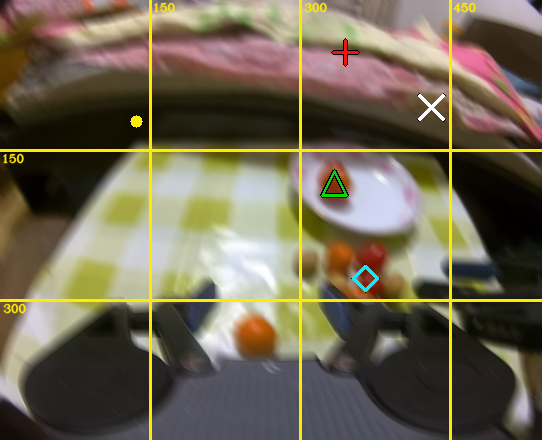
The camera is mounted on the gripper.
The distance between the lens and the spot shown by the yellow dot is 37.2 cm.
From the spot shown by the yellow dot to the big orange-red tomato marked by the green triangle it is 35.1 cm.
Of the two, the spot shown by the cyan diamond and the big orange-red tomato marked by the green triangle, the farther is the big orange-red tomato marked by the green triangle.
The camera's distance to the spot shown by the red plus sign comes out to 31.9 cm.
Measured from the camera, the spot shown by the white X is 30.8 cm away.
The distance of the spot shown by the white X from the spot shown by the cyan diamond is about 30.2 cm.
